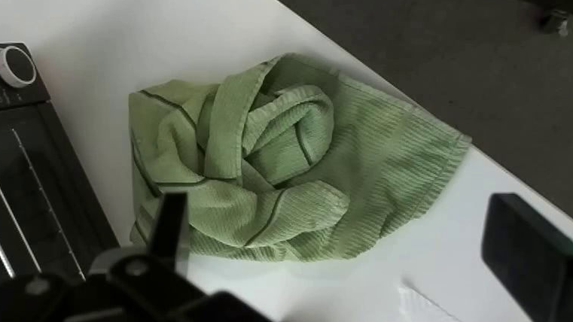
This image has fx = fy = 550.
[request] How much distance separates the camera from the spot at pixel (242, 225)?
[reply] ~0.564 metres.
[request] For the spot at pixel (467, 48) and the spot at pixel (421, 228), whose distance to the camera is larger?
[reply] The spot at pixel (467, 48).
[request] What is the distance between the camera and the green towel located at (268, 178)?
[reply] ~0.584 metres.
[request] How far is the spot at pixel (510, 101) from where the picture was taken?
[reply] ~1.296 metres.
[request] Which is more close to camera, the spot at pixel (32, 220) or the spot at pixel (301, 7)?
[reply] The spot at pixel (32, 220).
